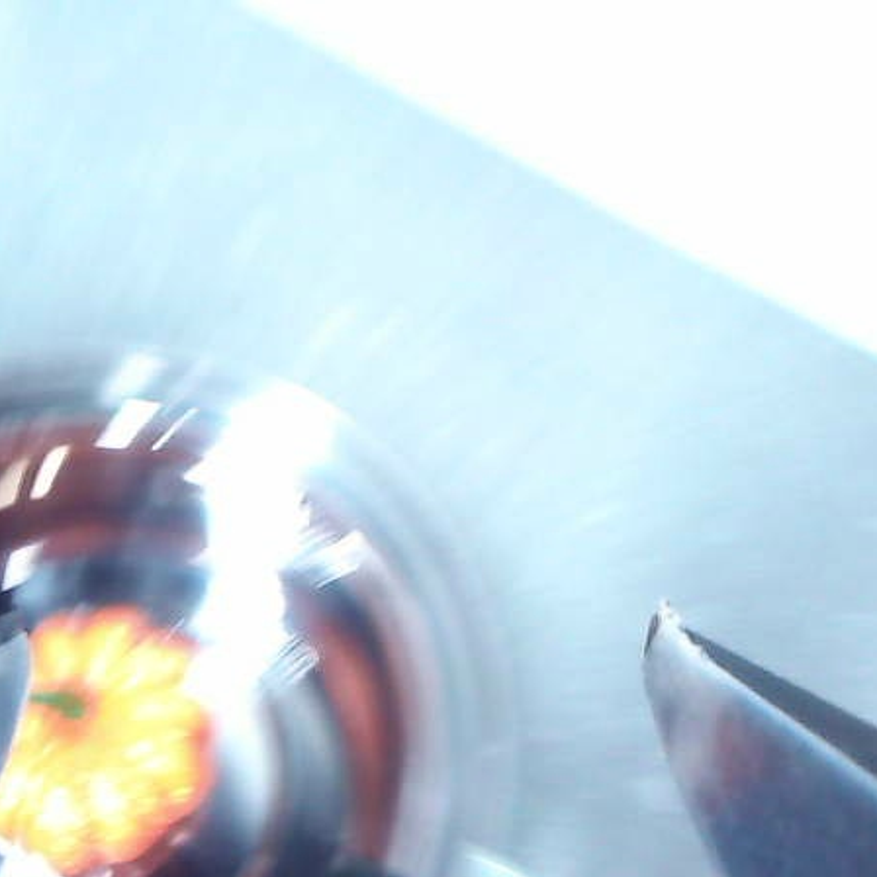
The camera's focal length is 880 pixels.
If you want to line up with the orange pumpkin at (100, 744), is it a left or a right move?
Should be left.
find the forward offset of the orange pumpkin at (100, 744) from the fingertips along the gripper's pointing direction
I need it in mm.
It's 107 millimeters.
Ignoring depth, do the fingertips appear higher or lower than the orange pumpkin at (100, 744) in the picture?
In the picture, the fingertips appear higher than the orange pumpkin at (100, 744).
